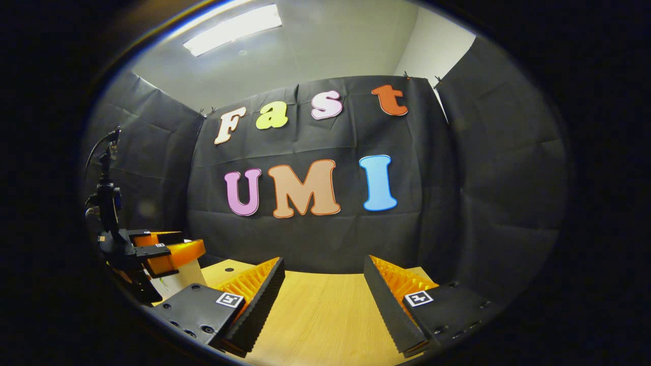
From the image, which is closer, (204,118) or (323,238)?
(323,238)

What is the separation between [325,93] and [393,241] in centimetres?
108.5

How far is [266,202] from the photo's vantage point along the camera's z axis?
88.1 cm

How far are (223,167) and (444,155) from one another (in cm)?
134.0

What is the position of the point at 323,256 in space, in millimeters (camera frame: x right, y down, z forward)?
(14, 321, 777)

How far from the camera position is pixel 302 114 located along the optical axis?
93.0cm

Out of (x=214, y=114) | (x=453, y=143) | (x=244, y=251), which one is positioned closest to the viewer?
(x=453, y=143)

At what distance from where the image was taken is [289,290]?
581 millimetres

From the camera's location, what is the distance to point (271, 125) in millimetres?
977

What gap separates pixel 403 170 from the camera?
718 millimetres

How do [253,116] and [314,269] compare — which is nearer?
[314,269]

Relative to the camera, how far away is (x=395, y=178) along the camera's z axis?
724mm

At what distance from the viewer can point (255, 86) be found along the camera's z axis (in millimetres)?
1479

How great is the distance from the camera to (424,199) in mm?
675

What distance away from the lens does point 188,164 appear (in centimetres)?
105.7

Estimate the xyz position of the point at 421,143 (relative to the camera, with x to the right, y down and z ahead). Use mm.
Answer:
(509, -323, 697)

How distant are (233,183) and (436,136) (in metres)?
1.219

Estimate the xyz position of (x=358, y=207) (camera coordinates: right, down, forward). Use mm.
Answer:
(173, 41, 758)

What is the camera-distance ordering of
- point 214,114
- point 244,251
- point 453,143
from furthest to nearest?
point 214,114 → point 244,251 → point 453,143

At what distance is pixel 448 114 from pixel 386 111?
1.281ft

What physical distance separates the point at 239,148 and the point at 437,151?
1184 mm

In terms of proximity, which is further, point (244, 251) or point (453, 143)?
point (244, 251)

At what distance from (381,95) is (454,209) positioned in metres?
0.859
